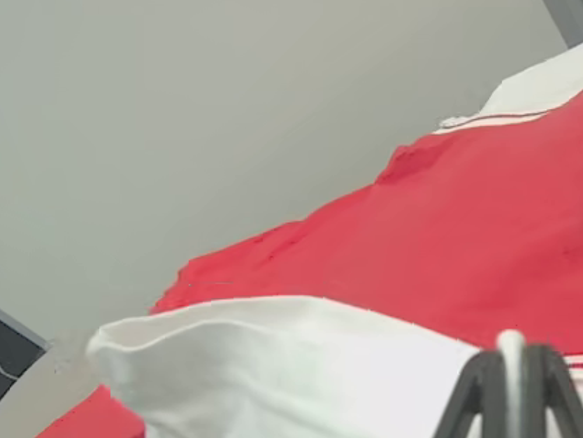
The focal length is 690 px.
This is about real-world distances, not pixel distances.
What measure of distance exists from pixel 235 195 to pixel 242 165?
0.166ft

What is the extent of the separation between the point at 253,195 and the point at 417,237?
0.617m

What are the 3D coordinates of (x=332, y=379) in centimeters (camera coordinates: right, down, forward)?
(0.8, 3.3, 14.4)

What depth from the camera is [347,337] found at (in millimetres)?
144

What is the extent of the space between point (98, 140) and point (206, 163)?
0.435 ft

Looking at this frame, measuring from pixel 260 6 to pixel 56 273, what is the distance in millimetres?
571

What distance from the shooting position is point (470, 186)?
37.2cm

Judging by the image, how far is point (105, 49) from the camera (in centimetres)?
89.8

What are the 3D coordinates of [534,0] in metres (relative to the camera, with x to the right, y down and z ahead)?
(0.245, -0.228, 0.706)

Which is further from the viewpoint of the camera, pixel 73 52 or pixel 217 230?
pixel 217 230

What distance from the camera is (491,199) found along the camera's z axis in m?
0.344

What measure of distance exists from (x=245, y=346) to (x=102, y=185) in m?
0.910

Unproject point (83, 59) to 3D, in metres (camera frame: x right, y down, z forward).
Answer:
(-0.226, -0.177, 0.914)

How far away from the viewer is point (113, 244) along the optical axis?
1.099 meters

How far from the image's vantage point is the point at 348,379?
0.465 ft

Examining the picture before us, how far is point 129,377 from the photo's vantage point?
173 millimetres

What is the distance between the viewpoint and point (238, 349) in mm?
155

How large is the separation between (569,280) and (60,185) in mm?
895

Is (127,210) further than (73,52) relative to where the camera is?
Yes

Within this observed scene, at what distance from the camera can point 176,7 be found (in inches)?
33.02
